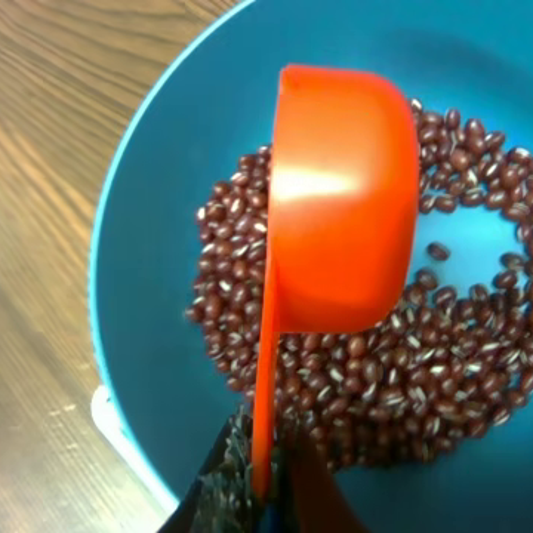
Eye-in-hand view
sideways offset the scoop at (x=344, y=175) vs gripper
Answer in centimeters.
1.3 right

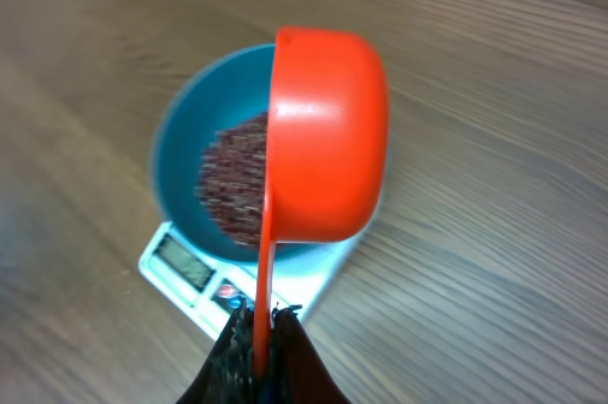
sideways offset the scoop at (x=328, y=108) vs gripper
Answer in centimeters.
1.3 right

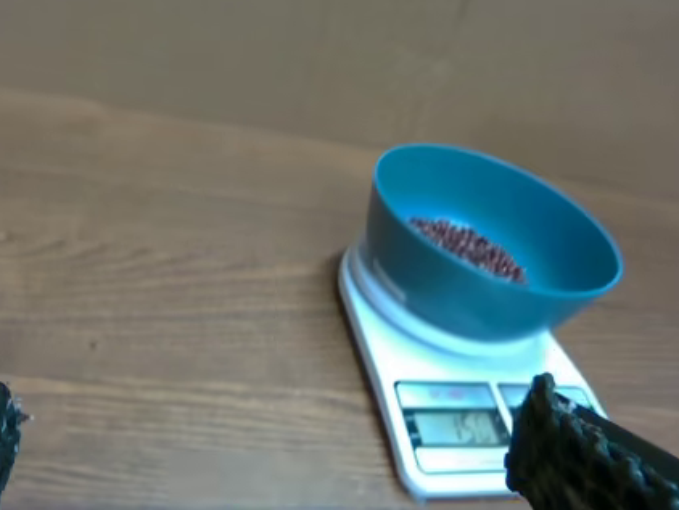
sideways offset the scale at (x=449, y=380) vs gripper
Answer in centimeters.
11.0 right

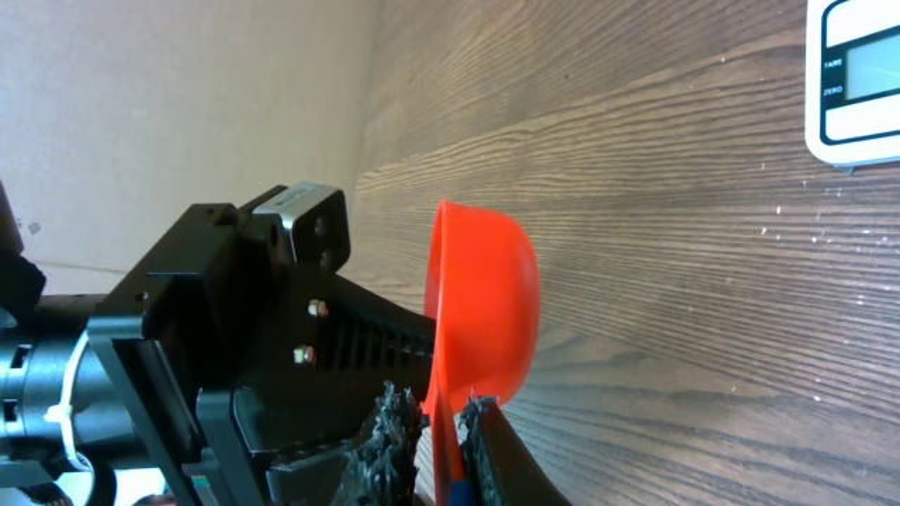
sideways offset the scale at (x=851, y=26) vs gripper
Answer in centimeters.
15.3 right

